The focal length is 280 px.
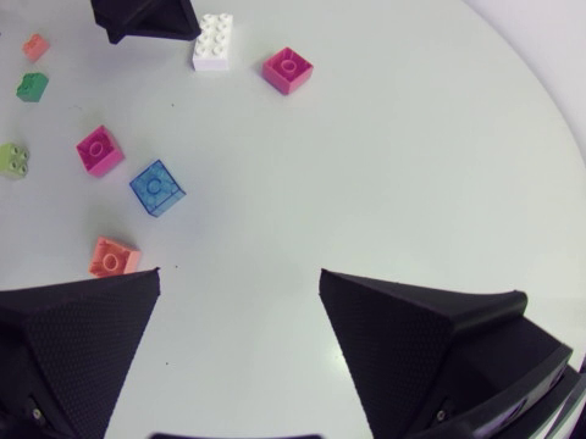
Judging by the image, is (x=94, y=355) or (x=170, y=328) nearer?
(x=94, y=355)

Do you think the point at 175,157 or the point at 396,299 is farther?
the point at 175,157

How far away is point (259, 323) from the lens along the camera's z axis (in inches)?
8.02

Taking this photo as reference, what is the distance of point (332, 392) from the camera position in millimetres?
205

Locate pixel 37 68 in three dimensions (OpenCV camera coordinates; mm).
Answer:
(-309, -190, 194)

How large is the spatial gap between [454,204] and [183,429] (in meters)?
0.326

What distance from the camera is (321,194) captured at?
8.76 inches

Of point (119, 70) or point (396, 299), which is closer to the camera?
point (396, 299)

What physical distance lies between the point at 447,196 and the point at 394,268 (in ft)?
0.297

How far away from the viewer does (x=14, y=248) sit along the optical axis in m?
0.172

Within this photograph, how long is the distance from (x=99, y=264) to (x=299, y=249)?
157mm

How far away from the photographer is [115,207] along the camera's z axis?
0.645 feet

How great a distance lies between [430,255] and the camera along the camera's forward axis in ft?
0.758

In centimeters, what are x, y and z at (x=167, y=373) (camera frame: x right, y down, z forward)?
(-9.7, 13.0, 18.7)

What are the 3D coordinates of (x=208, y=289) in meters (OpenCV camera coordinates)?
(-0.063, 0.054, 0.201)

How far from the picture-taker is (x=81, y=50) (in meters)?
0.206

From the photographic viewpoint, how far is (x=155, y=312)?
0.631 feet

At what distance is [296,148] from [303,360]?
173 mm

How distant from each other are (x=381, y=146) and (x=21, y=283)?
374mm

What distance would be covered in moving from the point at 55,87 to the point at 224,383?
0.350 m

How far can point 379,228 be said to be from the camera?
22.6 centimetres
